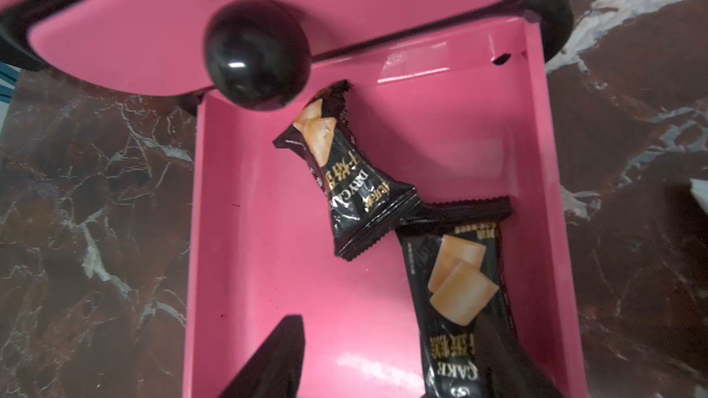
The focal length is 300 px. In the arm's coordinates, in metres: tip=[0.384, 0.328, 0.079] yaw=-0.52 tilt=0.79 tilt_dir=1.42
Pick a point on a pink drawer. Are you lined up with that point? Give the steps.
Pink drawer: at (253, 219)
Spot straight below the gripper: (418, 308)
Gap right in the image ≈ -0.102 m
Gap up in the image ≈ 0.037 m
Image right, in the arm's axes = (cos(yaw), sin(yaw)) = (cos(-0.52), sin(-0.52)) = (0.868, -0.497)
Image up, in the arm's axes = (-sin(yaw), cos(yaw)) = (0.497, 0.868)
Move = gap right × image right + gap up × image up = -0.102 × (0.868, -0.497) + 0.037 × (0.497, 0.868) = (-0.070, 0.083) m
Goal = tip + move = (0.384, 0.328) + (-0.070, 0.083) = (0.314, 0.411) m
Length of the move = √((-0.070)² + 0.083²) = 0.109 m
Lined up (within 0.02 m)? 0.109 ≥ 0.02, so no
